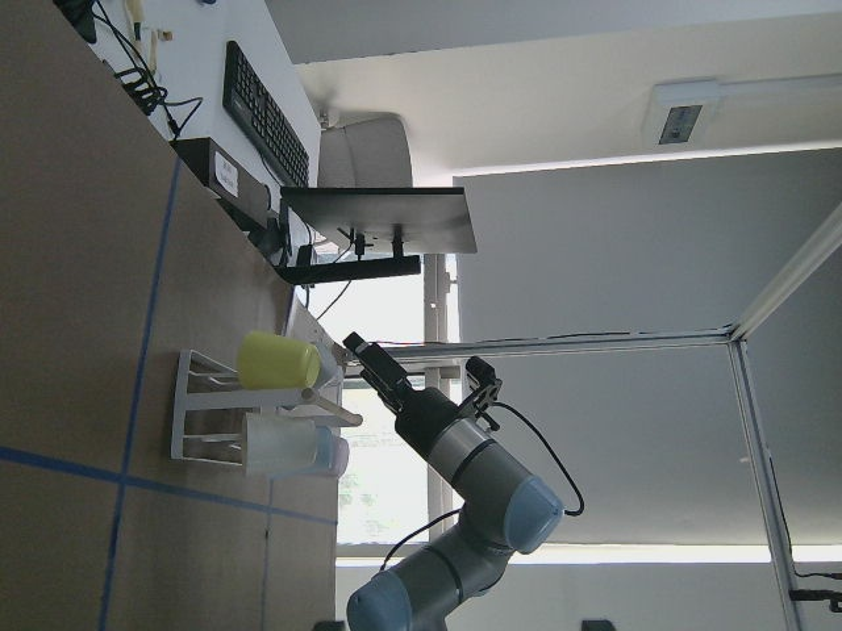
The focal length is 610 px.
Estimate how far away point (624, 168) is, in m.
2.92
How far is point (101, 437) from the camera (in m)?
0.60
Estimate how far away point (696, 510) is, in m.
2.35
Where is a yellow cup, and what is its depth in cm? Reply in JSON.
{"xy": [272, 360], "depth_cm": 76.1}
